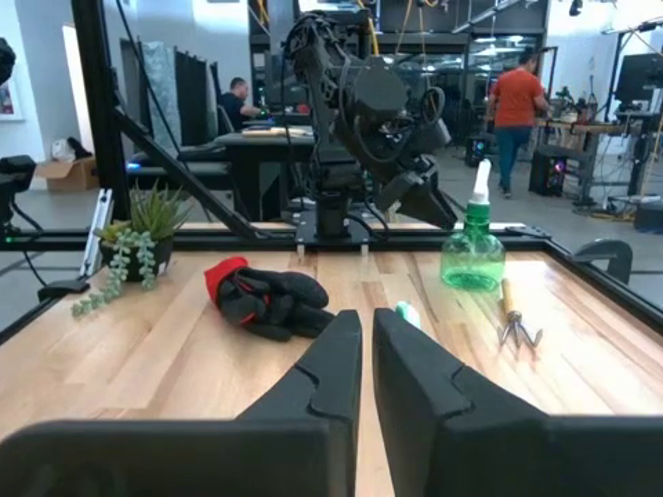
What's the camera depth reading for pixel (x=209, y=182), in feet?

4.1

please estimate depth for pixel (x=47, y=377)
I need it in feet.

1.4

More than 3 feet between the camera and pixel (x=170, y=390)?

no

Are the camera and pixel (x=216, y=72) less than 40 feet apart?

yes

Tell me the distance between the camera and pixel (x=239, y=53). I need it in feet.

17.9

distance camera pixel (x=594, y=149)
I need it in feet.

15.2

Measure the straight-line distance from pixel (x=209, y=182) to pixel (x=113, y=126). I need it in feet.

1.8

